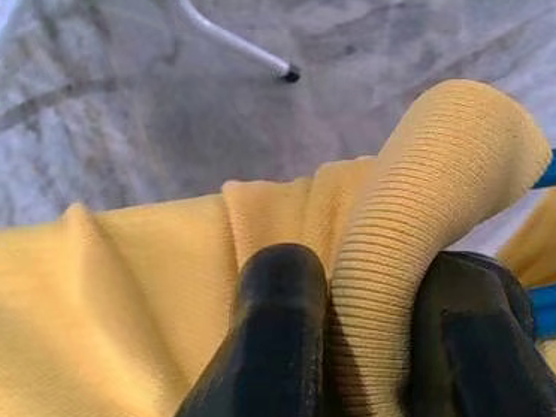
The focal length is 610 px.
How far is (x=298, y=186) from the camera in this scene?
0.421ft

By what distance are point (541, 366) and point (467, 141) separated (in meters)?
0.04

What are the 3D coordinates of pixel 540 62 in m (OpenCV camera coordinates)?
(0.552, -0.307, 1.256)

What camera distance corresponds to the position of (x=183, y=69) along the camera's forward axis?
0.94 m

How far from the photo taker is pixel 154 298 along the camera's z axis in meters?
0.11

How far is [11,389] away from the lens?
99 mm

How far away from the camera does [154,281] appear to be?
0.11m

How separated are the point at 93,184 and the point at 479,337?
2.665ft

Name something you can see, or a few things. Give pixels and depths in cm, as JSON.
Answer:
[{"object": "ribbed fabric", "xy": [422, 229], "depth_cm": 8.1}]

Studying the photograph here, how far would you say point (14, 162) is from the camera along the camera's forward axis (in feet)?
2.68

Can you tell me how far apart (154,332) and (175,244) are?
0.02 meters

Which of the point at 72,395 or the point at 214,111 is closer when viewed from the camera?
the point at 72,395

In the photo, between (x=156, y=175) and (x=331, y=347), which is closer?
(x=331, y=347)

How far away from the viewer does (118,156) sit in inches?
33.78

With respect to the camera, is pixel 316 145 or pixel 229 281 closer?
pixel 229 281

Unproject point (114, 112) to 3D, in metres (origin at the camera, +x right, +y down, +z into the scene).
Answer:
(-0.228, -0.133, 0.884)

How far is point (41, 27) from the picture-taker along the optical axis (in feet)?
2.99

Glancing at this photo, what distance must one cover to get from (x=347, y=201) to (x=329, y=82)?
93.1 cm
